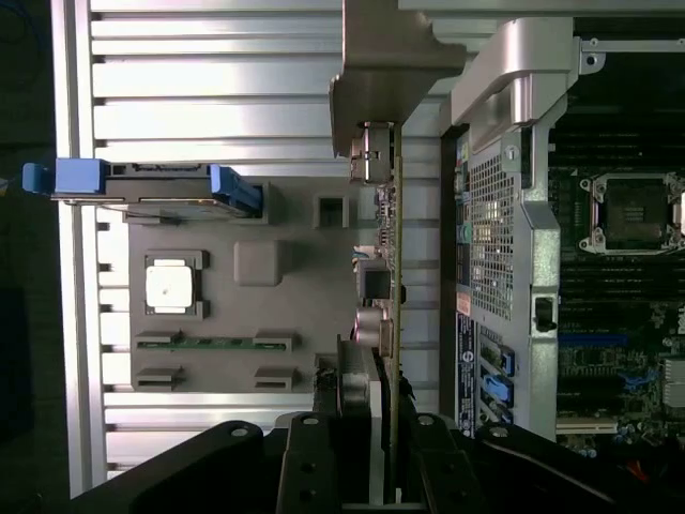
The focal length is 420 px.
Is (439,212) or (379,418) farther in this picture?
(439,212)

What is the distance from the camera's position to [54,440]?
131.1 centimetres

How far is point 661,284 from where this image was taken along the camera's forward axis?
0.389m

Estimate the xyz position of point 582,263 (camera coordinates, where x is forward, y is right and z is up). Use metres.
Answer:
(0.388, 0.224, -0.002)

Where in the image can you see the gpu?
(392, 268)

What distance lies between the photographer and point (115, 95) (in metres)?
0.403

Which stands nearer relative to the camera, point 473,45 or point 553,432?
point 553,432

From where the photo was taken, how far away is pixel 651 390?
394mm

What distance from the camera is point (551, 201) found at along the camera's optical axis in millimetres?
386

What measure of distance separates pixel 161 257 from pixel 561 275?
1.219 feet

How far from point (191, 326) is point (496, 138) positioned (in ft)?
1.021

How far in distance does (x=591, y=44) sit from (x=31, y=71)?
5.190 feet

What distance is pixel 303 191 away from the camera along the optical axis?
39.9 cm

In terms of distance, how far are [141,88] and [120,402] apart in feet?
1.009

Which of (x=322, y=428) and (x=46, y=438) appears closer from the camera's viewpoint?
(x=322, y=428)

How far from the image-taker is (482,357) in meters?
0.379

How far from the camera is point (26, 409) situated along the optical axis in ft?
4.297

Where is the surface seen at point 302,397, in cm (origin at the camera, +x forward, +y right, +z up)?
(41.1, -3.8, -13.3)
